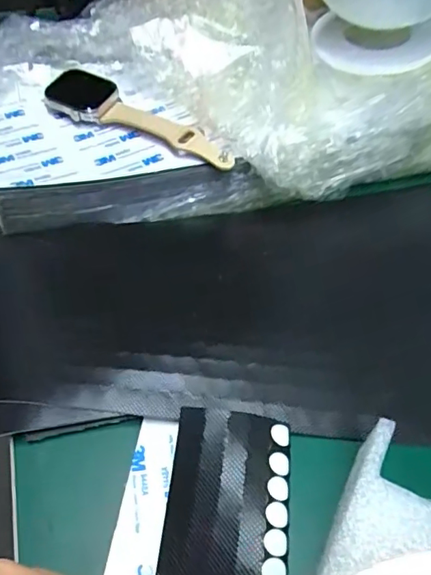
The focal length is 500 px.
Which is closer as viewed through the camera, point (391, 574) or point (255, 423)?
point (391, 574)

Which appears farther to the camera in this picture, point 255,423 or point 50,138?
point 50,138

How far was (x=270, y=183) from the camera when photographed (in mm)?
290

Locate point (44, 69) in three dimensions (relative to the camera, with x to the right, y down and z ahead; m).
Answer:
(-0.115, -0.142, 0.340)

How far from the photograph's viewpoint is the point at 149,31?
325 millimetres

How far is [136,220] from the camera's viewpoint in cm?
31.3

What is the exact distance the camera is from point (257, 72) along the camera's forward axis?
308mm

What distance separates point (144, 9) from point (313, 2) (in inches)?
5.29

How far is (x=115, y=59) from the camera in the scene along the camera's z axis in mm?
349

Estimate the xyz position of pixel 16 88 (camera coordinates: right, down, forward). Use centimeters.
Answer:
(-13.2, -12.8, 33.5)

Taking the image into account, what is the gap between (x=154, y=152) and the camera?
12.09 inches

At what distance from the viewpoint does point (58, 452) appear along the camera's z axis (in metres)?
0.224

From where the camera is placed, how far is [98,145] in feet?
1.008

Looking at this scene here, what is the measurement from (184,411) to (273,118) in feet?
0.563

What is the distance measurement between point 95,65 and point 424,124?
21.5cm

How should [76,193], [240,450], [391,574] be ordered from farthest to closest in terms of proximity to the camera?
[76,193], [240,450], [391,574]

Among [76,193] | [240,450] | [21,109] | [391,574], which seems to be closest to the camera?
[391,574]

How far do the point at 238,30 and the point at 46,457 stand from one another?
0.906 feet

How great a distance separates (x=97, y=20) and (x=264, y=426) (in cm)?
27.8

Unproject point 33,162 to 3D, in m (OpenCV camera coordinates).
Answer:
(-0.108, -0.071, 0.294)

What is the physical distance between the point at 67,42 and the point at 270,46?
0.435 ft

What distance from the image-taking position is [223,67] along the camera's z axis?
319 millimetres

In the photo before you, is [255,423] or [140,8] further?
[140,8]
